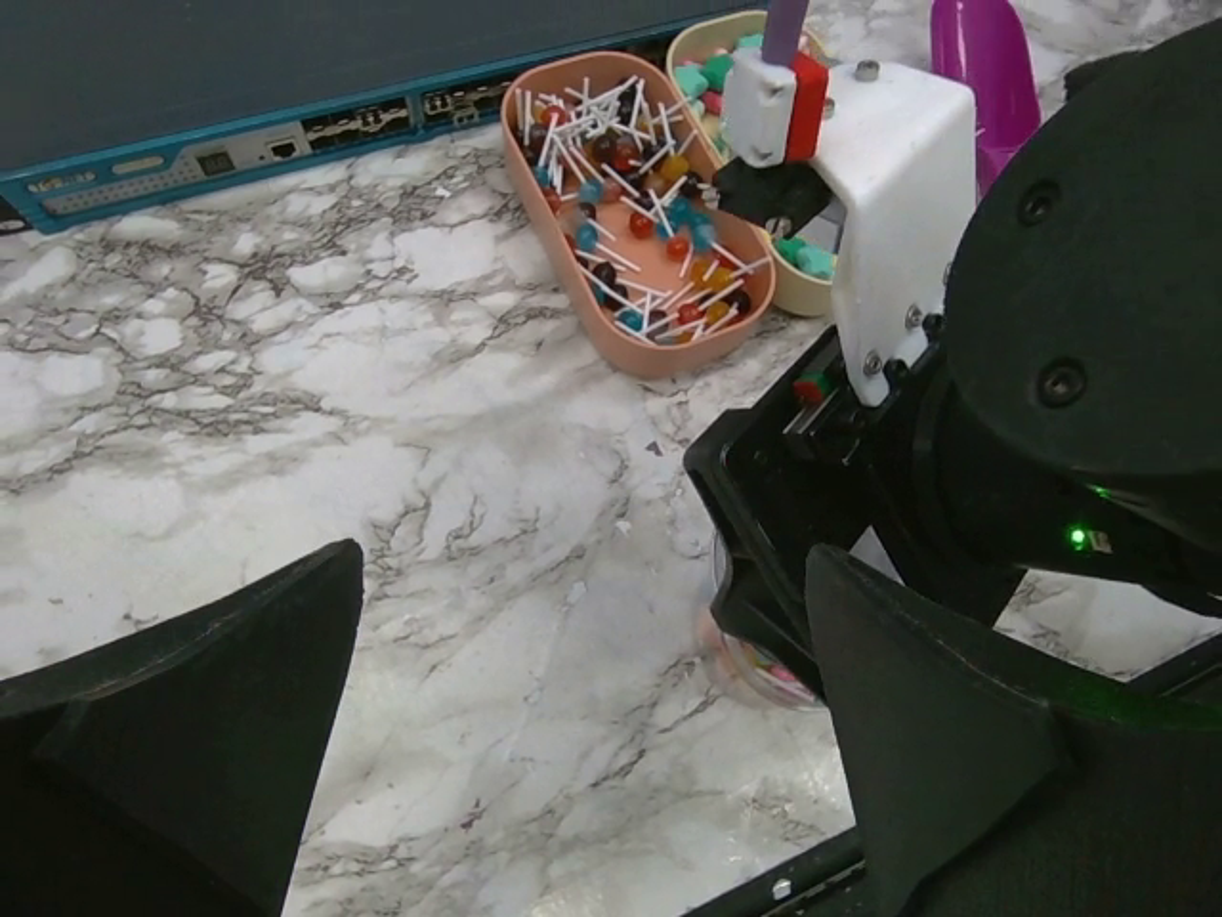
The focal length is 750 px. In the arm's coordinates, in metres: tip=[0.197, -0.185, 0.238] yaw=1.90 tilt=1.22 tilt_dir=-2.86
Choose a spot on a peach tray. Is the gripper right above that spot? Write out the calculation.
Peach tray: at (652, 362)
Where the gripper would land: (548, 666)
Offset right in the picture ≈ 0.048 m
Offset up in the picture ≈ 0.150 m
Picture right, in the arm's axes = (cos(yaw), sin(yaw)) = (cos(1.90), sin(1.90)) = (-0.323, 0.946)
Picture up, in the arm's axes = (-sin(yaw), cos(yaw)) = (-0.946, -0.323)
Move = offset right × picture right + offset up × picture up = 0.048 × (-0.323, 0.946) + 0.150 × (-0.946, -0.323) = (-0.157, -0.003) m
Goal = tip + move = (0.197, -0.185) + (-0.157, -0.003) = (0.040, -0.188) m
Distance to move = √((-0.157)² + (-0.003)²) = 0.157 m
Lined up (within 0.02 m)? 0.157 ≥ 0.02, so no
